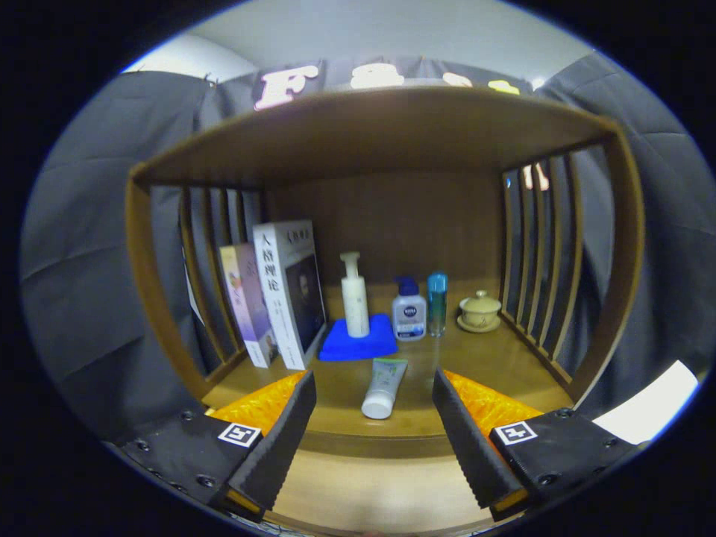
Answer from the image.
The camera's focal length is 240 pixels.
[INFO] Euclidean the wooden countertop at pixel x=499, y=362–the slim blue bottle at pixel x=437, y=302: 16.5 centimeters
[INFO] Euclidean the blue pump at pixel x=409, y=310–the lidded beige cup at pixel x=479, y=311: 13.3 centimeters
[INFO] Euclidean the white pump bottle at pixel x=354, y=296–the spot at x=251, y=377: 24.9 centimeters
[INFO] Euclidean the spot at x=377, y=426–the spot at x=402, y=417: 3.4 centimeters
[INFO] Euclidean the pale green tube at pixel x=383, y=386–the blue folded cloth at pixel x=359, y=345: 13.6 centimeters
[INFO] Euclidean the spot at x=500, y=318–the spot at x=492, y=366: 19.0 centimeters
